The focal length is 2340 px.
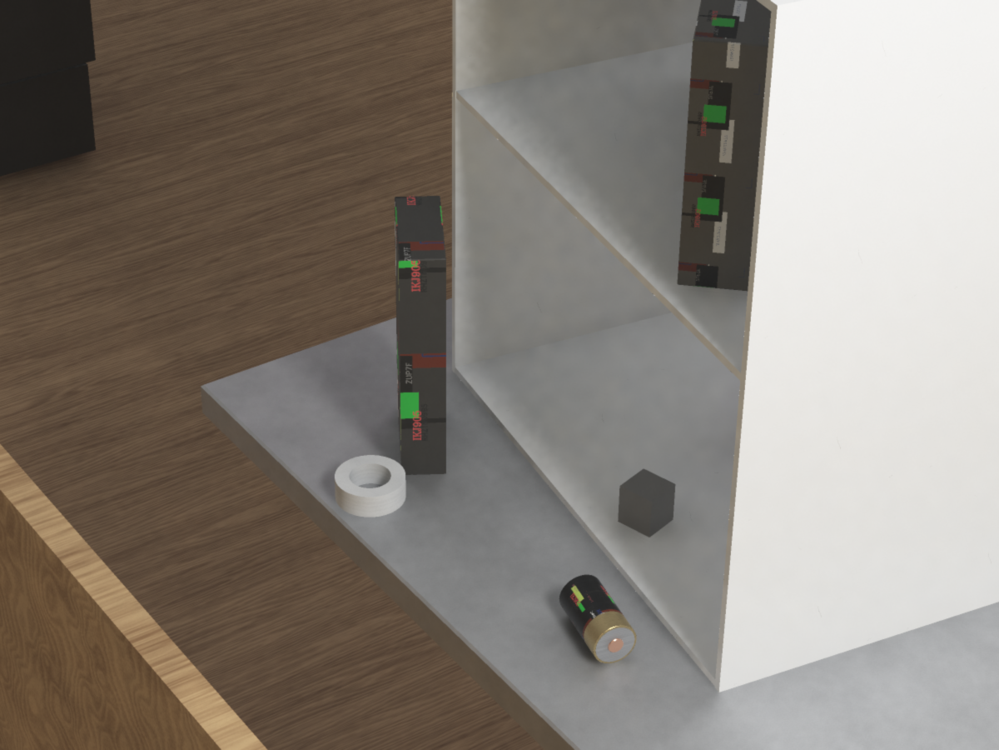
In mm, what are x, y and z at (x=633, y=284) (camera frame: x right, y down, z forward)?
(113, -76, 1974)

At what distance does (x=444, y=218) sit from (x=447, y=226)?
0.071ft

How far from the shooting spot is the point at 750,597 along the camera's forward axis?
1578 millimetres

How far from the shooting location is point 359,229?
332.2 centimetres

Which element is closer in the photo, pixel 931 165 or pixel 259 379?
pixel 931 165

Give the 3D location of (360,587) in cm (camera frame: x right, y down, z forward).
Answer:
(-15.7, 24.1, 265.4)

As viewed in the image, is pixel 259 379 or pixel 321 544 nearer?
pixel 259 379

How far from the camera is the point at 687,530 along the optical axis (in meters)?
1.75

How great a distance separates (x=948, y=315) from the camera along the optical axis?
1521mm

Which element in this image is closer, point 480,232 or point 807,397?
point 807,397

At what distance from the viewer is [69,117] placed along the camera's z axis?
342.2 cm

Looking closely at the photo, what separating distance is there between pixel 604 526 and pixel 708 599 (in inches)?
4.38

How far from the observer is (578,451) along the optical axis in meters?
1.84

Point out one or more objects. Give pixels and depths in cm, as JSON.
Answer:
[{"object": "battery", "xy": [598, 619], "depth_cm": 162.8}, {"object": "box", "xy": [723, 143], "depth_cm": 149.8}]

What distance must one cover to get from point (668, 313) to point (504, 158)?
0.24 meters

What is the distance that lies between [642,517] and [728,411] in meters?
0.18

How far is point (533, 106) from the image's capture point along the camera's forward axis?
5.822 feet

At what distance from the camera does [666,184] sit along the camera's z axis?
1676 millimetres
